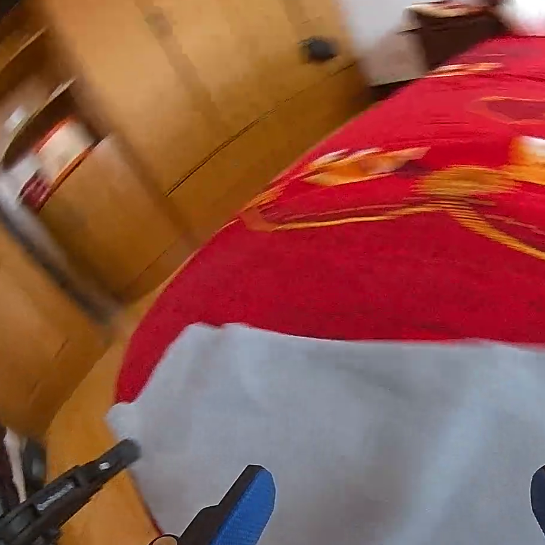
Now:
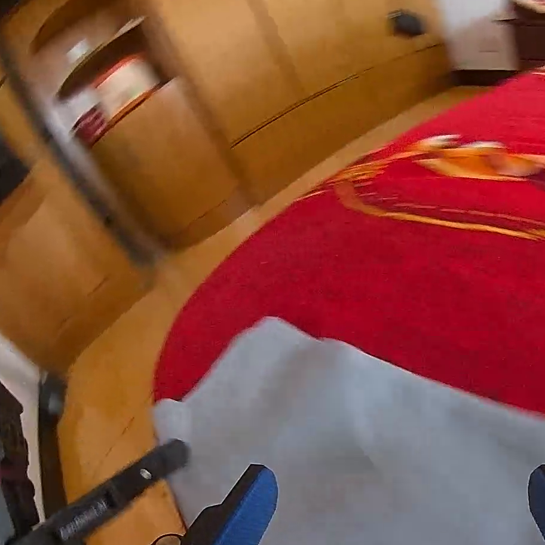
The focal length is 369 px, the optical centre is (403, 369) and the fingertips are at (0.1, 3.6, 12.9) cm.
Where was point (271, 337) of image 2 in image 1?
[193, 337]
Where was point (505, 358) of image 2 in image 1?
[359, 311]
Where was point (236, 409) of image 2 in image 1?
[171, 398]
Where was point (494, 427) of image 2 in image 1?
[342, 358]
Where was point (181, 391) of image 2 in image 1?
[132, 396]
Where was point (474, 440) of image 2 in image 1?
[329, 373]
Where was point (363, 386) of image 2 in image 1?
[248, 353]
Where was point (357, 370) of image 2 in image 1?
[244, 341]
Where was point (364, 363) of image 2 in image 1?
[250, 335]
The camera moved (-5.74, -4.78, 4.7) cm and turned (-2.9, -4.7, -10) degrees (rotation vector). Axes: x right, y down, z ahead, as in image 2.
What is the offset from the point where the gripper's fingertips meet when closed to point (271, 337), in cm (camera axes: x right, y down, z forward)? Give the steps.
Match in image 1: (193, 337)
Lens distortion: too large to triangulate
Estimated depth ≈ 24.8 cm
Right of the camera ≈ -9.4 cm
Down from the camera ≈ -2.3 cm
From the fingertips = (right, down, depth) - fingertips = (-9.4, -2.3, 24.8) - (0.1, 3.6, 12.9) = (-9.5, -5.9, 11.9) cm
If I closed now, would that point be between the fingertips? no
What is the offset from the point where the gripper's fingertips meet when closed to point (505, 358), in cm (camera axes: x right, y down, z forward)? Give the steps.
Match in image 1: (359, 311)
Lens distortion: small
Corrected for the turn = (359, 311) rotated by (2.9, 4.7, 10) degrees = (401, 288)
Parallax in x = 401 - 505 = -104 px
Pixels from centre = 401 - 403 = -2 px
Depth = (focal length * move right - pixels from centre * move ahead) / parallax = (369 * (-5.74) - (-2) * 4.7) / (-104) = (-2118.06 - (-9.4)) / (-104) = -2108.66 / (-104) = 20.3 cm
Right of the camera ≈ 5.8 cm
Down from the camera ≈ -0.6 cm
From the fingertips = (right, down, depth) - fingertips = (5.8, -0.6, 20.3) - (0.1, 3.6, 12.9) = (5.7, -4.2, 7.4) cm
If I closed now, would that point be between the fingertips? no
